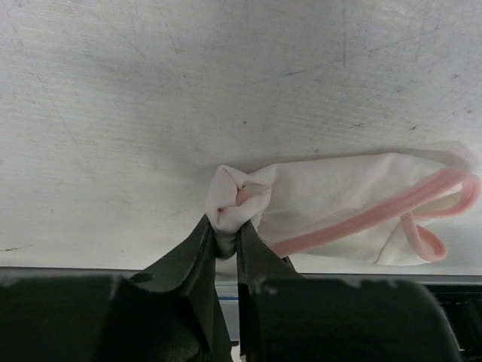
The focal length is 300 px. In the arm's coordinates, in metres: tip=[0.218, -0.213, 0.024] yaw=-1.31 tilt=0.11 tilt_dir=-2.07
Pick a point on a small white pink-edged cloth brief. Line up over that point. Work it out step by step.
Small white pink-edged cloth brief: at (362, 207)
Spot straight below the gripper: (229, 218)
Error right in the image ≈ 0.077 m
Error up in the image ≈ -0.017 m, ignoring height (the point only appears above the landing spot because of the viewpoint)
Image right, in the arm's axes = (cos(yaw), sin(yaw)) = (cos(-1.31), sin(-1.31)) = (0.258, -0.966)
Image up, in the arm's axes = (-sin(yaw), cos(yaw)) = (0.966, 0.258)
Move = error right × image right + error up × image up = 0.077 × (0.258, -0.966) + (-0.017) × (0.966, 0.258) = (0.003, -0.079) m
New position = tip + move = (0.218, -0.213) + (0.003, -0.079) = (0.221, -0.292) m
Distance to move = √(0.003² + (-0.079)²) = 0.079 m
Lined up to begin with (within 0.02 m)? 0.079 ≥ 0.02, so no
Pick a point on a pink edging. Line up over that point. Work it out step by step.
Pink edging: at (446, 179)
Spot straight below the gripper: (229, 218)
Error right in the image ≈ 0.115 m
Error up in the image ≈ 0.007 m
Image right, in the arm's axes = (cos(yaw), sin(yaw)) = (cos(-1.31), sin(-1.31)) = (0.258, -0.966)
Image up, in the arm's axes = (-sin(yaw), cos(yaw)) = (0.966, 0.258)
Move = error right × image right + error up × image up = 0.115 × (0.258, -0.966) + 0.007 × (0.966, 0.258) = (0.036, -0.109) m
New position = tip + move = (0.218, -0.213) + (0.036, -0.109) = (0.254, -0.322) m
Distance to move = √(0.036² + (-0.109)²) = 0.115 m
Lined up to begin with (within 0.02 m)? 0.115 ≥ 0.02, so no
